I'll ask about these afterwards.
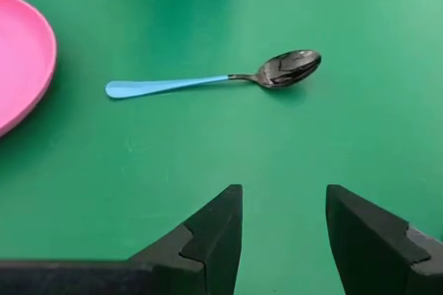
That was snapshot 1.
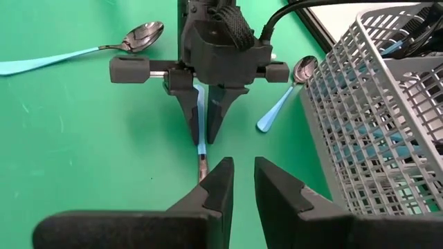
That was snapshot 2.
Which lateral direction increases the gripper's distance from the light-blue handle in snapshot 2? right
